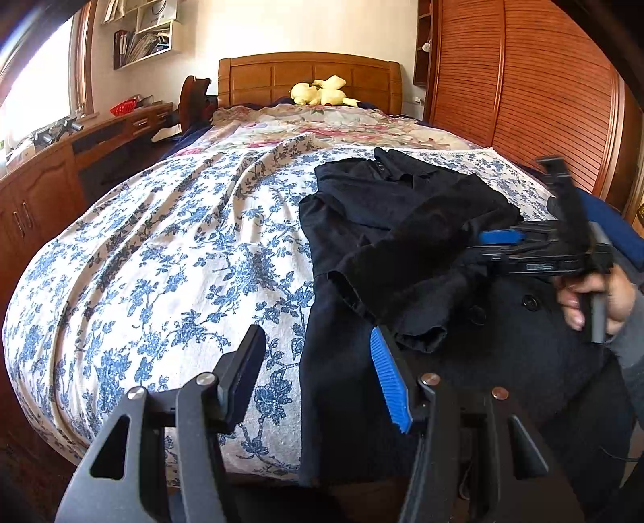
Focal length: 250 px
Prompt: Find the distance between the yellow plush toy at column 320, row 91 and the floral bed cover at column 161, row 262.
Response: 1715mm

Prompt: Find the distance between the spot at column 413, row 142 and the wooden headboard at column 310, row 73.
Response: 1190mm

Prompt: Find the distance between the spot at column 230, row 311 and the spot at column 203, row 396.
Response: 147mm

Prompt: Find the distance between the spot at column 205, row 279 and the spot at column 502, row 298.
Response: 321mm

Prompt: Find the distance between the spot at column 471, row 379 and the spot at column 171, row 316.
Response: 260mm

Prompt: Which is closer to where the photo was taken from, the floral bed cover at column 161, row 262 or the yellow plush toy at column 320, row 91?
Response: the floral bed cover

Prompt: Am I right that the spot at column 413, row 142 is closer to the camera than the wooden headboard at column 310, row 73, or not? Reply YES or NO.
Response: YES

